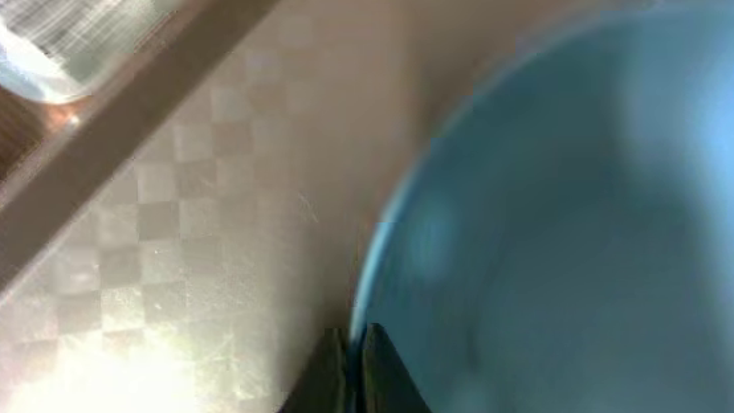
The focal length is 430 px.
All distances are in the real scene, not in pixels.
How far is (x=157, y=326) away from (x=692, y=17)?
7.33 inches

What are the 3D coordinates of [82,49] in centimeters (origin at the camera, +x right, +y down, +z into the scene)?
(-8.1, -4.5, 11.6)

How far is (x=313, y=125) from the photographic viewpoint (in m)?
0.15

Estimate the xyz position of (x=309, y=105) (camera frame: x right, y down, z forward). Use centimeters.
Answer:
(-2.0, -3.5, 14.9)

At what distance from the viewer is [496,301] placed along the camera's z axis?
0.14 m

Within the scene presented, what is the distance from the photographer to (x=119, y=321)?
0.416 ft

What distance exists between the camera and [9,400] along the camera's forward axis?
118mm

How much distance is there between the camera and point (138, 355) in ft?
0.41

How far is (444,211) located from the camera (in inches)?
5.10

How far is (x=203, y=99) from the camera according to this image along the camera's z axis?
0.470ft

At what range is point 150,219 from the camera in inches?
5.26

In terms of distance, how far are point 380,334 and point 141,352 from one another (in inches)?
3.25

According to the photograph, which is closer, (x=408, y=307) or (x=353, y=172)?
(x=408, y=307)

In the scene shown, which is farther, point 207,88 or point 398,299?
point 207,88

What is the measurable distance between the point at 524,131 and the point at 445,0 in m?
0.07

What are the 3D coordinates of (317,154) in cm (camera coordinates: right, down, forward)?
(-1.7, -1.8, 14.6)

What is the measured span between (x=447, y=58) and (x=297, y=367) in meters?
0.12

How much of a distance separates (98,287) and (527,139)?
0.463 feet

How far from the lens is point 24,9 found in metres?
0.10

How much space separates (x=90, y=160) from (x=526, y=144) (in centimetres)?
13.7

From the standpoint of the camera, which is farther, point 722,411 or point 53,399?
point 722,411
